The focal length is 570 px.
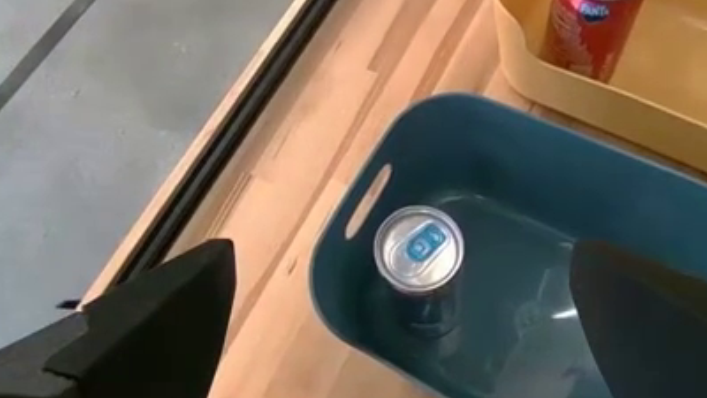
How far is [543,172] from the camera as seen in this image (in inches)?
16.19

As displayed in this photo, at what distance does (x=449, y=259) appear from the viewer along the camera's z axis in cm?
32.9

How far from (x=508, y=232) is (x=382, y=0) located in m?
0.281

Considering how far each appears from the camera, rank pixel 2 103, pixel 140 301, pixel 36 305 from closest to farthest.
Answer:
1. pixel 140 301
2. pixel 36 305
3. pixel 2 103

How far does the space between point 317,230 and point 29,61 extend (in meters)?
1.718

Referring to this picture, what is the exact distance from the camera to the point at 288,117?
1.802 feet

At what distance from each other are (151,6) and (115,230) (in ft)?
2.568

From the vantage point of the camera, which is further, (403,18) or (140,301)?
(403,18)

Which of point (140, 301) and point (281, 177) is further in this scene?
point (281, 177)

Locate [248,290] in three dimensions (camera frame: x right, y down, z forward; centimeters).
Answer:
(-8.8, 7.6, 48.6)

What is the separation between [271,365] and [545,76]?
0.315 metres

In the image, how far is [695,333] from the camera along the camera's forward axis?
0.074 m

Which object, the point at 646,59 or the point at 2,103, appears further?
the point at 2,103

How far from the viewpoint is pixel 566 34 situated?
0.460 meters

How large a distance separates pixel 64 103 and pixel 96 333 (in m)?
1.876

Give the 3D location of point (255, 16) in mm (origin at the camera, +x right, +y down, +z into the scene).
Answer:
(-304, -565, 1748)

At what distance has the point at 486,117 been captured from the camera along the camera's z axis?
1.300ft

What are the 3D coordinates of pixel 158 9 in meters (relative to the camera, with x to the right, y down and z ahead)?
(-0.632, -0.613, 1.820)

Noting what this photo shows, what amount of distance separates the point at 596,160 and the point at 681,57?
22.5 centimetres

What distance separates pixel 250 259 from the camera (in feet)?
1.634

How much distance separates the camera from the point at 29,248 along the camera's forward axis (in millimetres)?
1526

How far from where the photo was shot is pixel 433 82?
0.541m

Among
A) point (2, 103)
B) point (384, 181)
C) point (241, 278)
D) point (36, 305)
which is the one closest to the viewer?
point (384, 181)
